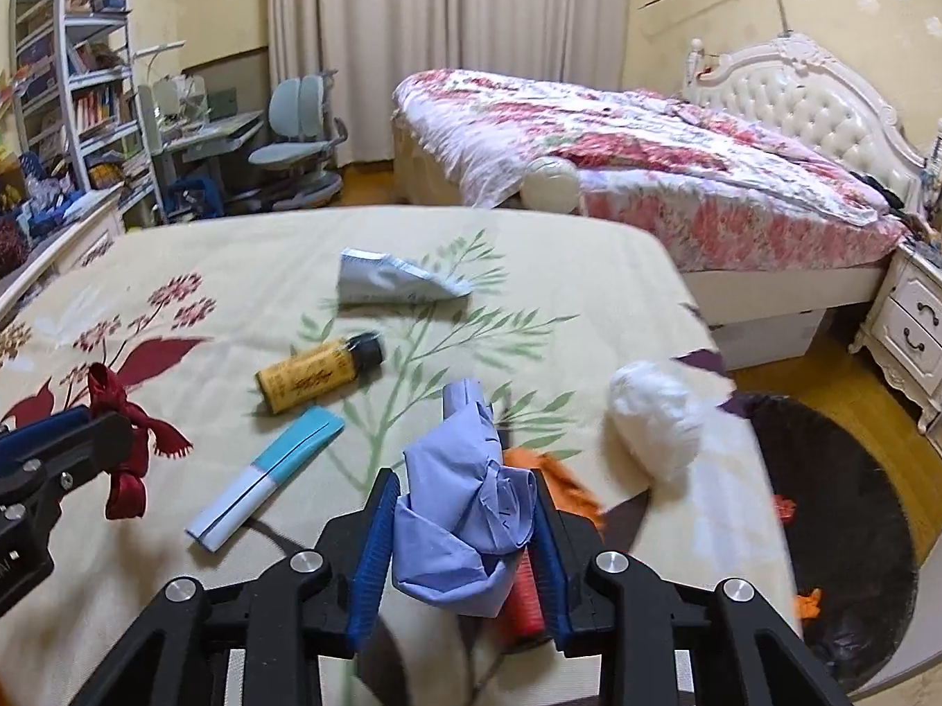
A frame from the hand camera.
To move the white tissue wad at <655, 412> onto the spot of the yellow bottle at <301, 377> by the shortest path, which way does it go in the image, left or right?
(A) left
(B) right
(A) left
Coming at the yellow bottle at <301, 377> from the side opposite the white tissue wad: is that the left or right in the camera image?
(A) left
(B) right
(A) left
